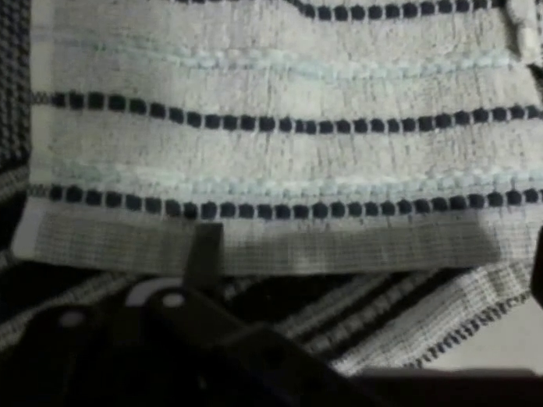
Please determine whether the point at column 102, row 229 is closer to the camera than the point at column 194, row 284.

no

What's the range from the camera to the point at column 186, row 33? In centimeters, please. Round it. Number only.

19

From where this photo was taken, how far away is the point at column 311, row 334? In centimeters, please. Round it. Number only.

18

